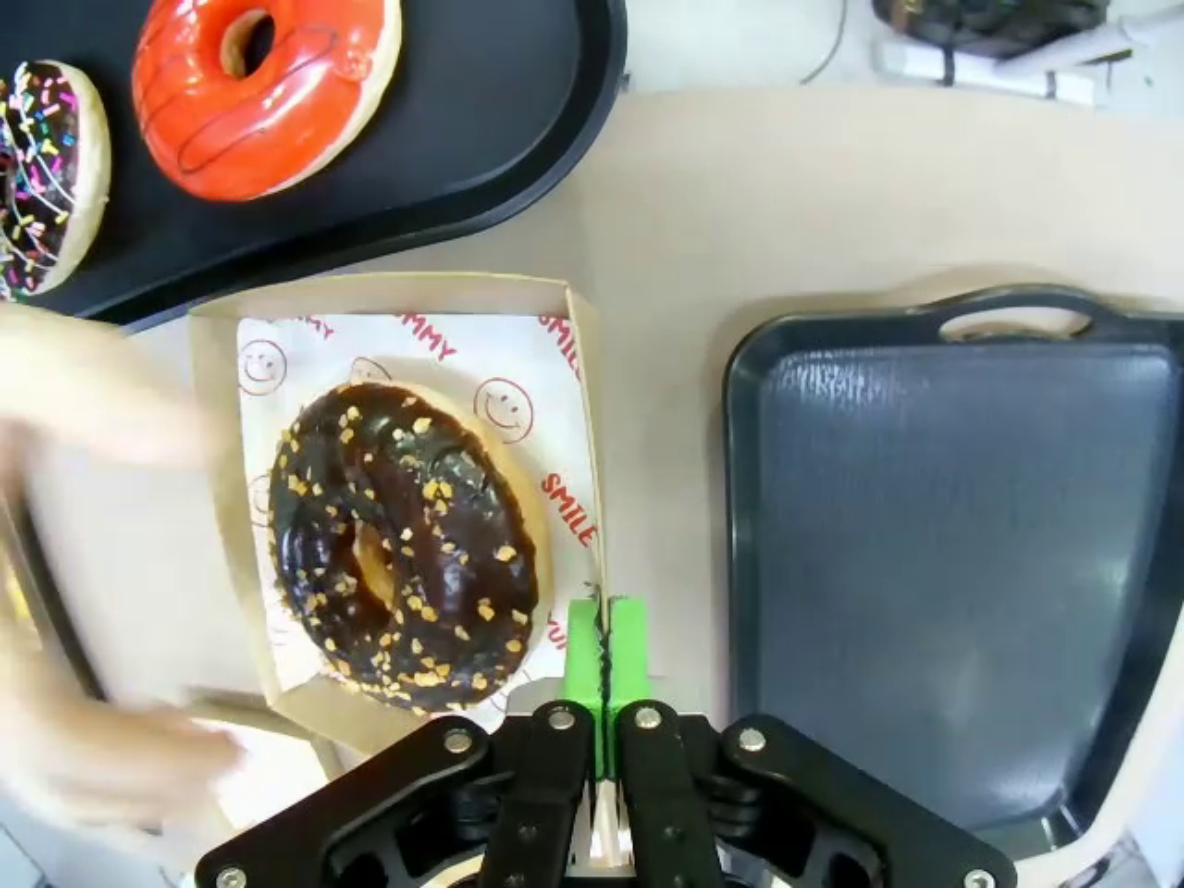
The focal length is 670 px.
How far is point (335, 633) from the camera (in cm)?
18.2
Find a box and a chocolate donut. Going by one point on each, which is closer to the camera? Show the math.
Box: at (319, 703), depth ≈ 20.9 cm
Chocolate donut: at (409, 528), depth ≈ 16.6 cm
Comparison: 16.6 < 20.9
Answer: chocolate donut
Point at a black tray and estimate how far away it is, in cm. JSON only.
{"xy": [955, 513], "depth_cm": 30.4}
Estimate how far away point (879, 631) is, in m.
0.329
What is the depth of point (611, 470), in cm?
32.1
